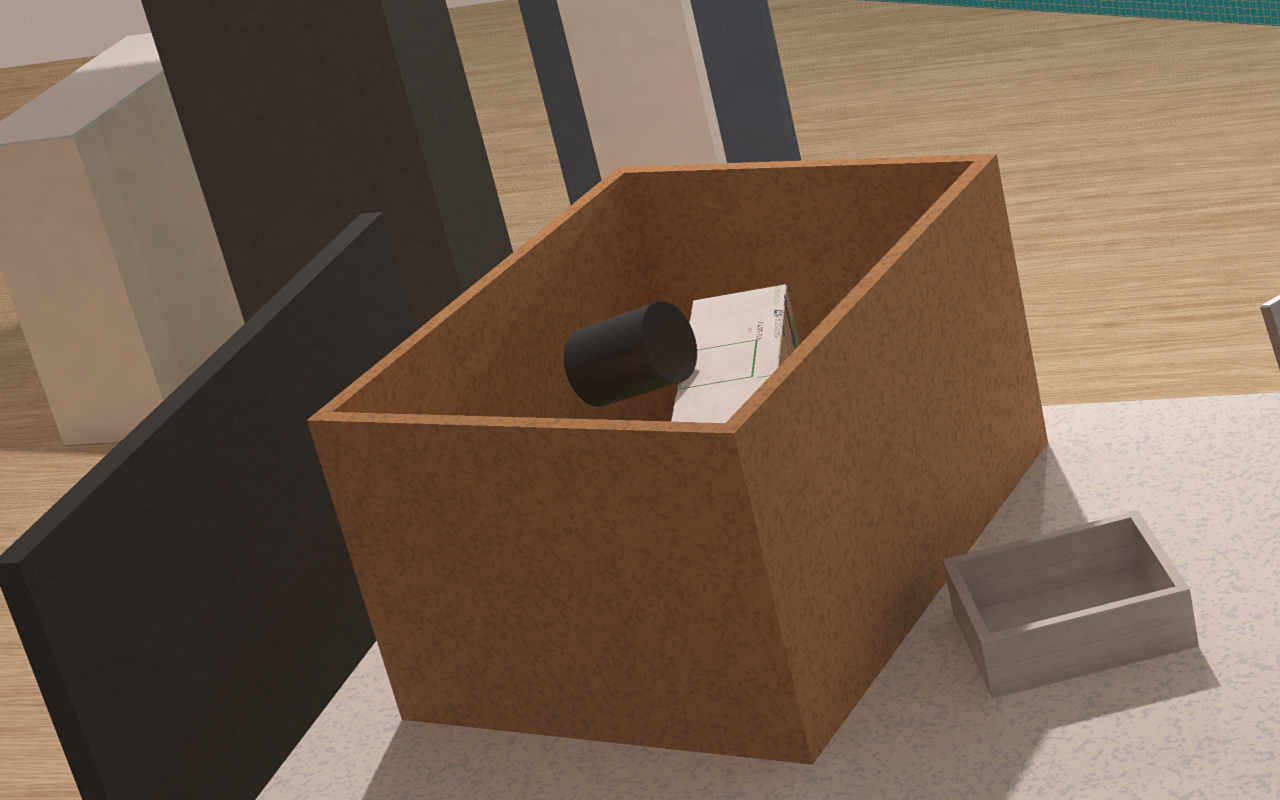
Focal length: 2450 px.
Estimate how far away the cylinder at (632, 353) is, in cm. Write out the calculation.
Physical size ≈ 8.5 cm
Opposite edges: (567, 375), (693, 333)
Size in the image = sqrt((693 - 567)^2 + (375 - 333)^2) = 133 px
Depth = focal length * physical size / size in the image = 2450 * 8.5 / 133 = 156.6 cm
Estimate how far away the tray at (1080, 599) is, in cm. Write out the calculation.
Physical size ≈ 13.5 cm
Opposite edges: (961, 630), (1180, 575)
Size in the image = sqrt((1180 - 961)^2 + (630 - 575)^2) = 226 px
Depth = focal length * physical size / size in the image = 2450 * 13.5 / 226 = 146.3 cm
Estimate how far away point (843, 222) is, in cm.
171.8
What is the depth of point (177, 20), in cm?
376.0
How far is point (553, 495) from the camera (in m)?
1.433
